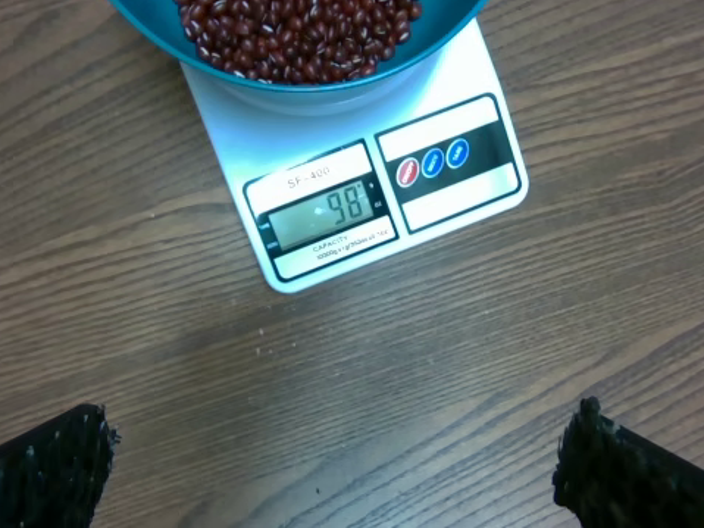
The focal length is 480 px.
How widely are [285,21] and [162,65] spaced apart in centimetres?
9.2

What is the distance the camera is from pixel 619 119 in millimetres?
282

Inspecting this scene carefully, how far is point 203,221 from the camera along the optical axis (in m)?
0.26

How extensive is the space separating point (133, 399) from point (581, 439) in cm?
24.2

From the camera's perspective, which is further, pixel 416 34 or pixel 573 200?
pixel 573 200

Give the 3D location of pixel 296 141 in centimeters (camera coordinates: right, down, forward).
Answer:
(-2.9, -6.2, 24.4)

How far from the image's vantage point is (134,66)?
0.850 feet

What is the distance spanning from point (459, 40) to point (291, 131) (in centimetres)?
10.0

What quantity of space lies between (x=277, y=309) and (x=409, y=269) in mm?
78

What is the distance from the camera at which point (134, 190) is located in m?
0.26

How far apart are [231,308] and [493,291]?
149 millimetres

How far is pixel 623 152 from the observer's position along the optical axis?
0.28 meters

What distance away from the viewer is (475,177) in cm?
25.8

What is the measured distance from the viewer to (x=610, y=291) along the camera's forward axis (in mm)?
283

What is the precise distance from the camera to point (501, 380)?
0.915 feet

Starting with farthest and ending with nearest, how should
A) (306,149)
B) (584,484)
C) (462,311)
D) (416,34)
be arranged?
(462,311), (306,149), (416,34), (584,484)

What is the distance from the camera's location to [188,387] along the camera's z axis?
26.4 cm

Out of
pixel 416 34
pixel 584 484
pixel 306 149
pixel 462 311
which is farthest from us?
pixel 462 311

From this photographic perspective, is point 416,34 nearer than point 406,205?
Yes

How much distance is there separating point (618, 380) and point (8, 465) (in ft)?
0.99

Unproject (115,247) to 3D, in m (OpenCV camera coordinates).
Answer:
(-0.130, -0.009, 0.260)

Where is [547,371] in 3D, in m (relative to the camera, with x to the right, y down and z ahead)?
(0.114, 0.063, 0.281)
